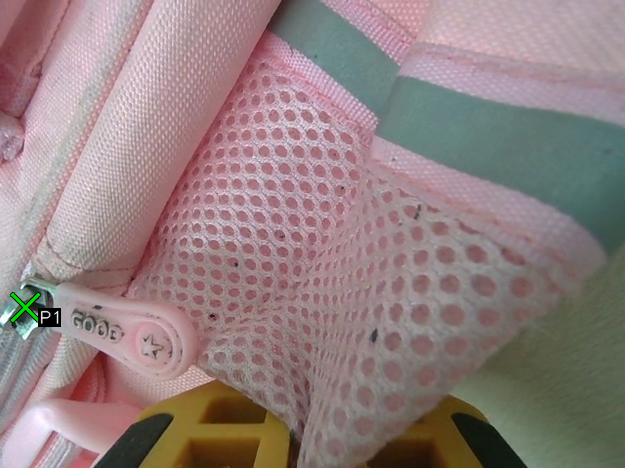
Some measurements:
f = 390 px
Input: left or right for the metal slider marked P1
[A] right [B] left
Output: [B]
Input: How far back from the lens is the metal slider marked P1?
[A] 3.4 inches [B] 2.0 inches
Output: [A]
